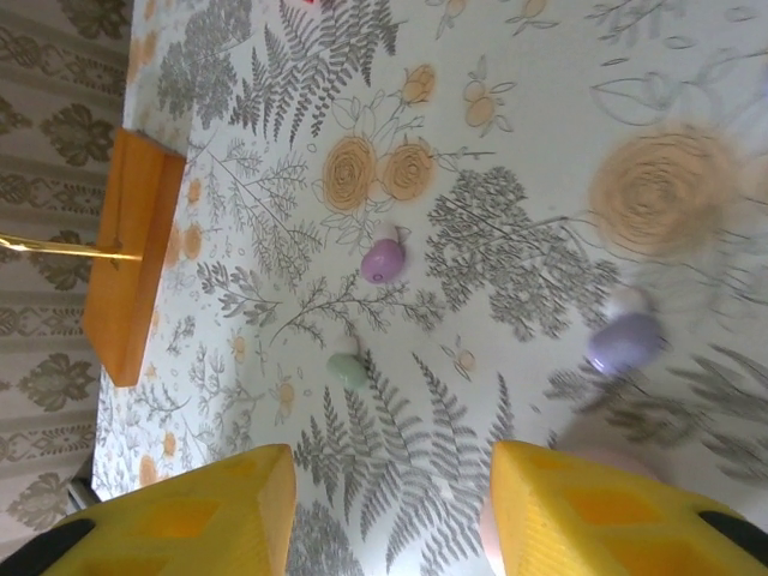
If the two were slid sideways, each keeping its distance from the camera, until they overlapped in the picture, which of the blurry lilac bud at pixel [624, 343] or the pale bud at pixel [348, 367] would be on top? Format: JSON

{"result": "the blurry lilac bud"}

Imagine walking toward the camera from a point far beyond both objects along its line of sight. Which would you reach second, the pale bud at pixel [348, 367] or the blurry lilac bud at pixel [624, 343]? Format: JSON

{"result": "the blurry lilac bud"}

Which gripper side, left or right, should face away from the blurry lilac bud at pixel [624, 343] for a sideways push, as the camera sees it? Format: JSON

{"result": "left"}

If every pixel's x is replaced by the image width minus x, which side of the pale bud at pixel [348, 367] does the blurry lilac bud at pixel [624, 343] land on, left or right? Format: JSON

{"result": "left"}

